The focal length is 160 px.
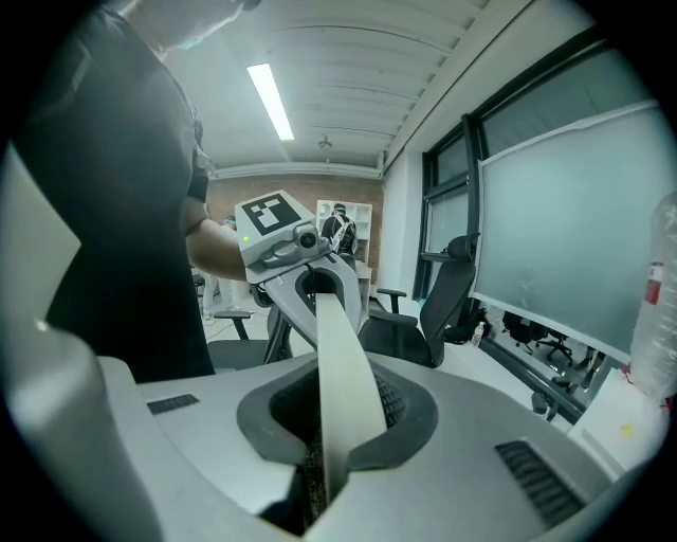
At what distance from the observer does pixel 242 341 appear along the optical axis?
92.6 centimetres

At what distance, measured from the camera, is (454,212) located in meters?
1.52

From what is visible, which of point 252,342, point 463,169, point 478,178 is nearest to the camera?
point 252,342

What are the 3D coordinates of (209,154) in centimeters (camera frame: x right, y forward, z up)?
(-251.9, 214.2, 227.3)

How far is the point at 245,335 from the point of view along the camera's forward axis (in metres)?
0.97

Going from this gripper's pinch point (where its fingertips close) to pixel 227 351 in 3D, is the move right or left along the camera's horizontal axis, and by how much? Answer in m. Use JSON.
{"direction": "left", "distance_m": 0.683}

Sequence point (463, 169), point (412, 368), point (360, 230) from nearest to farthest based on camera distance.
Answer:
point (412, 368) < point (463, 169) < point (360, 230)

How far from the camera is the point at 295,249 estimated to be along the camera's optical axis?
0.17 meters

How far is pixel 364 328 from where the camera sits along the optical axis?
114.0 centimetres

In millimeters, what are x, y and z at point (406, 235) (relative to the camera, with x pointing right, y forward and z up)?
(929, 2126, 511)

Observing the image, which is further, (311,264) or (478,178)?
(478,178)

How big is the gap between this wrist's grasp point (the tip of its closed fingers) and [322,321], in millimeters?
22

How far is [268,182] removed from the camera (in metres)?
2.87

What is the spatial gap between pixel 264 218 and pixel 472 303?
1759mm

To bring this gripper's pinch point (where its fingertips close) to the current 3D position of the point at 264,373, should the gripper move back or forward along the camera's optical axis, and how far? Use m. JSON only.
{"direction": "back", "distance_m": 0.038}

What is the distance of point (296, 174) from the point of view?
2898 mm

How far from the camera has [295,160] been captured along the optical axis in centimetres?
283.5

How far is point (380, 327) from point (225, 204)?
3715 millimetres

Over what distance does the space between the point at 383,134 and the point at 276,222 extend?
291.5 centimetres

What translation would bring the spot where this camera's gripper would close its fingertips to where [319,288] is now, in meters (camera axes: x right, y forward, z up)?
(-0.018, 0.084, 0.033)

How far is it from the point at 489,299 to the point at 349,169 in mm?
2884

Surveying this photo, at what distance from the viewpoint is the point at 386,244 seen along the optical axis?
282.6 cm

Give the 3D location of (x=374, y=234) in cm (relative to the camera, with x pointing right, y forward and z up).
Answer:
(70.0, 317.1, 76.2)

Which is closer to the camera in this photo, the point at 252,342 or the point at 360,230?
the point at 252,342

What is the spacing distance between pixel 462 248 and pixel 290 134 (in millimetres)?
2330

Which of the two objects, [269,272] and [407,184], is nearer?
[269,272]

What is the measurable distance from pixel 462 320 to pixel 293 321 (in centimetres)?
169.1
